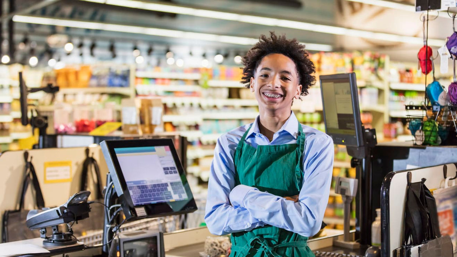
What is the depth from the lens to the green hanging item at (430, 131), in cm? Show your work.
Opposite edges: (429, 118), (431, 145)
Real size parallel to the image plane: about 14.8 cm
Apparent size = sqrt((431 - 429)^2 + (145 - 118)^2) = 27 px
Focal length: about 530 px
Depth = focal length * real size / apparent size = 530 * 14.8 / 27 = 290.5 cm
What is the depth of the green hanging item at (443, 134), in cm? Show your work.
Opposite edges: (441, 125), (441, 143)
Real size parallel to the image plane: about 9.8 cm
Apparent size = 143 - 125 = 18 px
Depth = focal length * real size / apparent size = 530 * 9.8 / 18 = 288.6 cm
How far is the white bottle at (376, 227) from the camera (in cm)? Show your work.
Opposite edges: (376, 208), (376, 246)
Real size parallel to the image plane: about 20.2 cm
Apparent size = 246 - 208 = 38 px
Depth = focal length * real size / apparent size = 530 * 20.2 / 38 = 281.7 cm
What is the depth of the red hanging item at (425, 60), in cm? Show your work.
Opposite edges: (425, 45), (425, 74)
Real size parallel to the image plane: about 17.1 cm
Apparent size = 74 - 45 = 29 px
Depth = focal length * real size / apparent size = 530 * 17.1 / 29 = 312.5 cm
